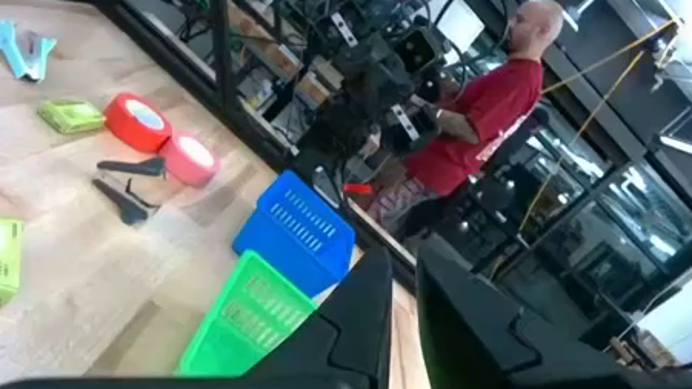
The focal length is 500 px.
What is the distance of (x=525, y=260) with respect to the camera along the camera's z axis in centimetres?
379.7

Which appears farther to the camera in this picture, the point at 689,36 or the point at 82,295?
the point at 689,36

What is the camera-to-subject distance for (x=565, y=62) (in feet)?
12.23

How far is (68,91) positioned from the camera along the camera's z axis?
476mm

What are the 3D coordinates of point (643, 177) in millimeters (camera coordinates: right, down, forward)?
(2242, -127, 3662)

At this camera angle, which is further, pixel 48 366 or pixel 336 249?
pixel 336 249

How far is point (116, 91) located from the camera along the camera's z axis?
54.9 cm

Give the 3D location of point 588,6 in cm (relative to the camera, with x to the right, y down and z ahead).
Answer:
(180.1, -139.3, 361.7)

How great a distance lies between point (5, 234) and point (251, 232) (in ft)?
0.72

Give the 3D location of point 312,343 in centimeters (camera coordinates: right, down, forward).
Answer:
(-0.4, 1.9, 6.6)

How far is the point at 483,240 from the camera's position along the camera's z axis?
3818 millimetres

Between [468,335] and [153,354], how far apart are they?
296mm

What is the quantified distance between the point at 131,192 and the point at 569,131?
12.589ft

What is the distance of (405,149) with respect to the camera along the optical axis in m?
0.59

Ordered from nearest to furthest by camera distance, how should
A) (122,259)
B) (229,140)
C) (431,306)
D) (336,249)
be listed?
(431,306) < (122,259) < (336,249) < (229,140)

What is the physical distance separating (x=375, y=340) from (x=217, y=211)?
47.8 centimetres

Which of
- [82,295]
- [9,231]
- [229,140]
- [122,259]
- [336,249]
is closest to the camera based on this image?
[9,231]

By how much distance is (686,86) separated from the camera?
3613mm

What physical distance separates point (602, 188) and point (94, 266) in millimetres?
3957

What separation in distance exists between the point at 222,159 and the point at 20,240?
34.8cm

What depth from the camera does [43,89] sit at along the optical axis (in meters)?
0.45

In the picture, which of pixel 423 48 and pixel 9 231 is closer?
pixel 9 231

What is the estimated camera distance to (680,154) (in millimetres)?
3648
